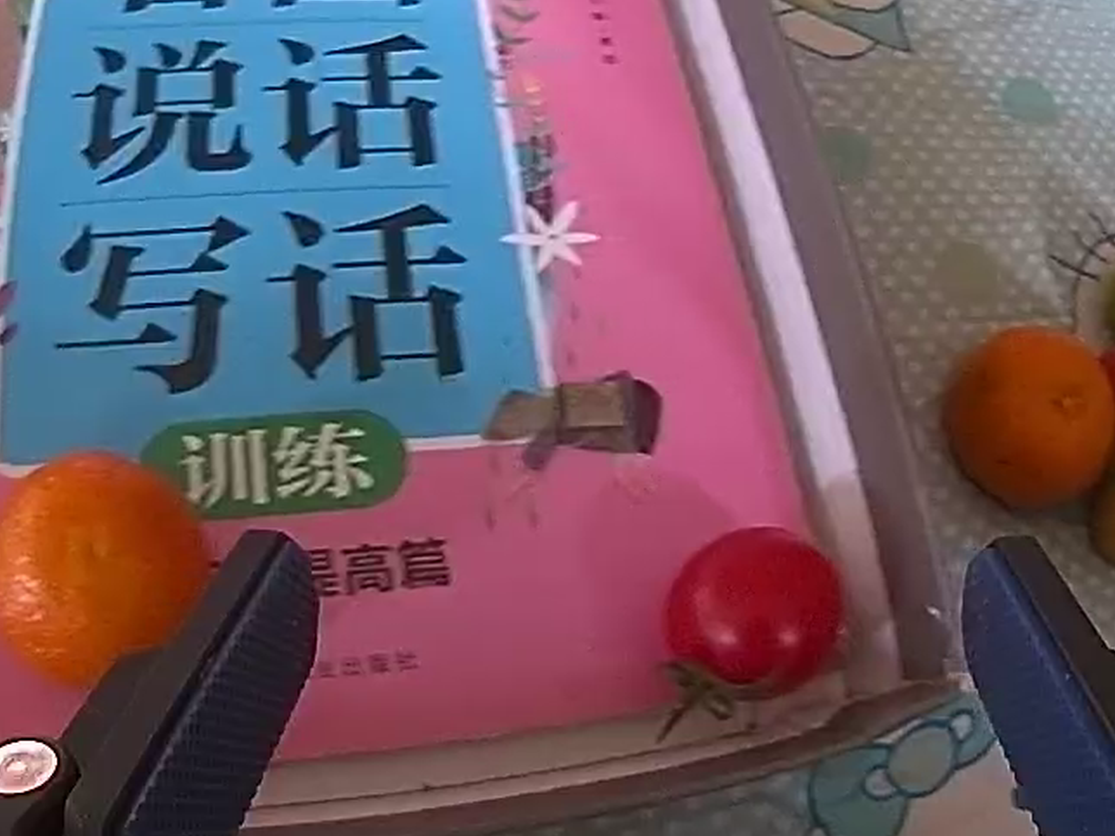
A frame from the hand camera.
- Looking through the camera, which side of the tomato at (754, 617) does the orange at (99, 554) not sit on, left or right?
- right
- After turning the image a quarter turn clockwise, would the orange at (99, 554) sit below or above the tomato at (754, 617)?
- above
